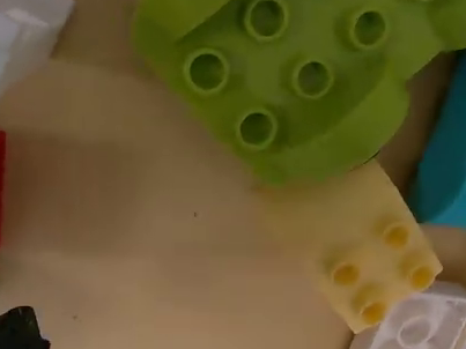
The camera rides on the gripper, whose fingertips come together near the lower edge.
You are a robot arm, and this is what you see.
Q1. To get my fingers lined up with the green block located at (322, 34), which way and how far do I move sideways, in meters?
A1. 0.014 meters to the right.

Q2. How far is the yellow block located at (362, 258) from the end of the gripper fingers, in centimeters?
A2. Approximately 3.9 centimeters.

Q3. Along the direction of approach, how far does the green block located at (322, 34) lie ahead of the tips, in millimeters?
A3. Approximately 30 millimeters.

